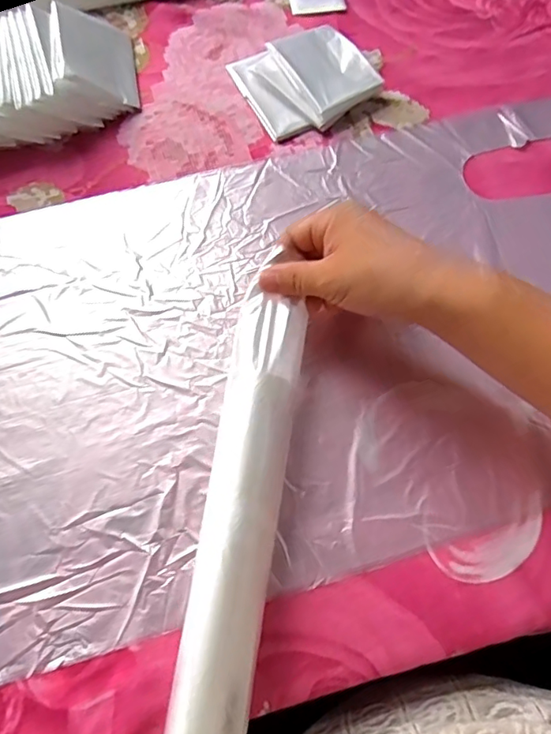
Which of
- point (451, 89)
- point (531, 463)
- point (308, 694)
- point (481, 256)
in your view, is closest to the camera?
point (308, 694)

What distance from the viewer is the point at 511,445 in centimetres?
34.3

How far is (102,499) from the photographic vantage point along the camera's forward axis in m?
0.328

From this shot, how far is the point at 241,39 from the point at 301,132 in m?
0.111

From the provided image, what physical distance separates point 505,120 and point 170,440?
0.361 m

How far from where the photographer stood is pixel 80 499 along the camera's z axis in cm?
32.8

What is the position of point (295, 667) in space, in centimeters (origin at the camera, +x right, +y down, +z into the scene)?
(1.2, 17.3, 30.2)

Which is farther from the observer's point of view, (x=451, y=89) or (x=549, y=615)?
(x=451, y=89)

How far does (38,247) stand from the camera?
1.252ft

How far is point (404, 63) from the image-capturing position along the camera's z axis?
1.434 feet

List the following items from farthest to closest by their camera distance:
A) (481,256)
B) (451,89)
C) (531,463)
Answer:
(451,89) → (481,256) → (531,463)

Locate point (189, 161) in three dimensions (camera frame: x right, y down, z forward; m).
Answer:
(-0.067, -0.160, 0.408)

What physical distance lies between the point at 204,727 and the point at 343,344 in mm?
233

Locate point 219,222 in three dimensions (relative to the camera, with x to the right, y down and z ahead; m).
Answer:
(-0.041, -0.107, 0.392)

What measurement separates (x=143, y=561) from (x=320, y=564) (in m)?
0.106

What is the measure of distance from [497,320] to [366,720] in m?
0.258

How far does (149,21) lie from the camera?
1.480ft

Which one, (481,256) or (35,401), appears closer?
(35,401)

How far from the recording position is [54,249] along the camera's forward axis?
38.1 cm

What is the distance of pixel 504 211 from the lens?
39.5 cm

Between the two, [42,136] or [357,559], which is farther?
[42,136]

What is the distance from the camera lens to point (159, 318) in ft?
1.202

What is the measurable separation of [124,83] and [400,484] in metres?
0.370
